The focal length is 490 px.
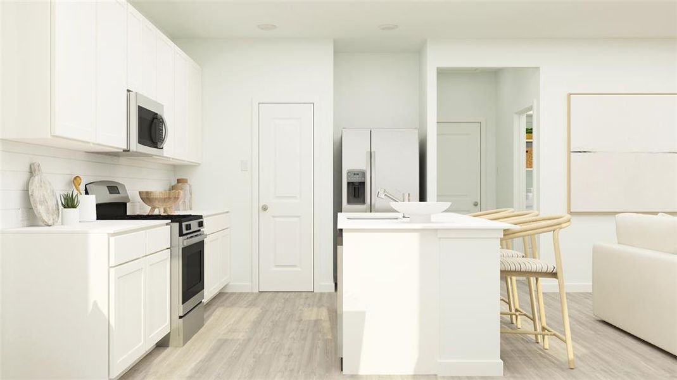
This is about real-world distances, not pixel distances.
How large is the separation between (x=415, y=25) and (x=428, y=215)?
2525mm

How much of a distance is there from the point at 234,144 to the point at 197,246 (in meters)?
1.69

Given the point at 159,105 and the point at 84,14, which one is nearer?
the point at 84,14

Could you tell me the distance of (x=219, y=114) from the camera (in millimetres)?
5148

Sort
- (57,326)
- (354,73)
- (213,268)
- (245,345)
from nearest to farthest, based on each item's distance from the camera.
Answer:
(57,326)
(245,345)
(213,268)
(354,73)

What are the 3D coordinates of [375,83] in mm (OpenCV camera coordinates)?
(442, -1255, 5777)

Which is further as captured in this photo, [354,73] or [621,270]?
[354,73]

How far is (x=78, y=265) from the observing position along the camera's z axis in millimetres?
2455

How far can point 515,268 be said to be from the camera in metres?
2.94

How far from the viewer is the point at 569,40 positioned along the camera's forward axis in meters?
5.17

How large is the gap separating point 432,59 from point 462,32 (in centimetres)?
41

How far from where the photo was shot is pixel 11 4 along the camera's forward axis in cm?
249

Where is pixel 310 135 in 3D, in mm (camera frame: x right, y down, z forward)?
(-294, -578, 5148)

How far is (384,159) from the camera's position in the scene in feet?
16.9

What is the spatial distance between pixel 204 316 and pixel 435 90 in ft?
10.6

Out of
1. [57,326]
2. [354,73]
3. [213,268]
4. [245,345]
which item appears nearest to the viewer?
[57,326]

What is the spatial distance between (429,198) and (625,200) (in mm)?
2045

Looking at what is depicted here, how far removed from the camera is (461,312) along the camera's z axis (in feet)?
9.02

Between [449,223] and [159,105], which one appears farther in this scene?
[159,105]

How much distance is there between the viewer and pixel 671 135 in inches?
201

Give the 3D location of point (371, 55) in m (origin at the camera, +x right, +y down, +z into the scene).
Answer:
(0.39, -1.59, 5.77)

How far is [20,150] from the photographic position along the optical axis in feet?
8.87

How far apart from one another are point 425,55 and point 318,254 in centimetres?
244
